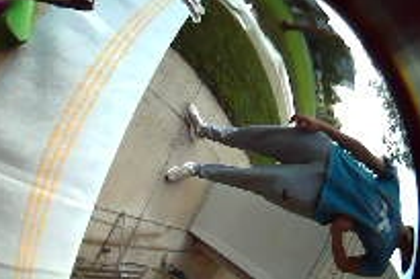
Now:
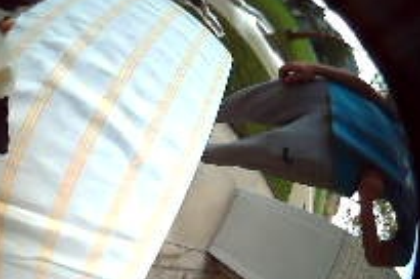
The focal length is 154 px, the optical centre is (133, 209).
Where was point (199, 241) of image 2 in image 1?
[180, 220]
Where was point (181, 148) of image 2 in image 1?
[137, 5]
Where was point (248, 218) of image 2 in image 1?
[232, 196]
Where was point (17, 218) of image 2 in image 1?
out of view
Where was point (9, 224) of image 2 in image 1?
out of view
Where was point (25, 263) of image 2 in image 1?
out of view
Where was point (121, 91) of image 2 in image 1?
out of view
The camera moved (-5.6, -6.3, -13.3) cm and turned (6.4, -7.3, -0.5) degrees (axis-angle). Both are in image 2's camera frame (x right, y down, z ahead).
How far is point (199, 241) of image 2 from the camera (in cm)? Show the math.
In image 1: (180, 220)
Lens distortion: too large to triangulate
Depth by eye: about 148.9 cm
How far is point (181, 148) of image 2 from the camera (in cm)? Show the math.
In image 1: (137, 5)
Lens distortion: too large to triangulate
Depth by eye: about 20.5 cm
